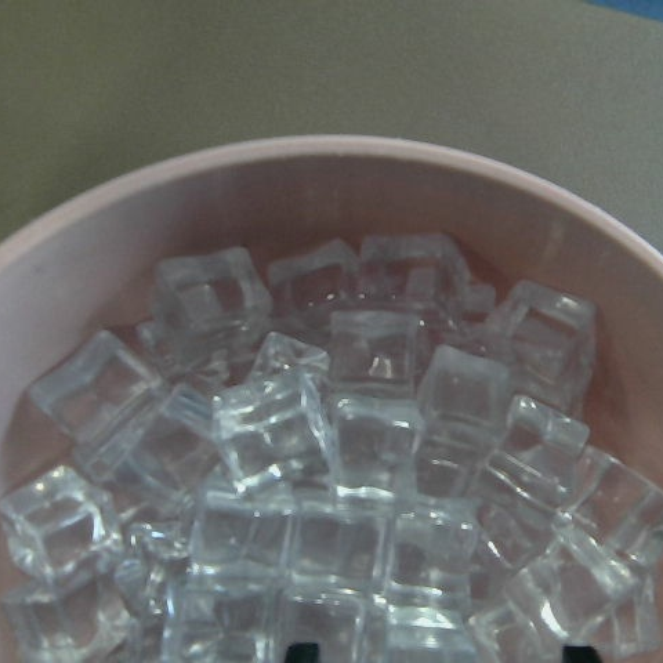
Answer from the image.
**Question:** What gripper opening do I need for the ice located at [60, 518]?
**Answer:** 0.03 meters

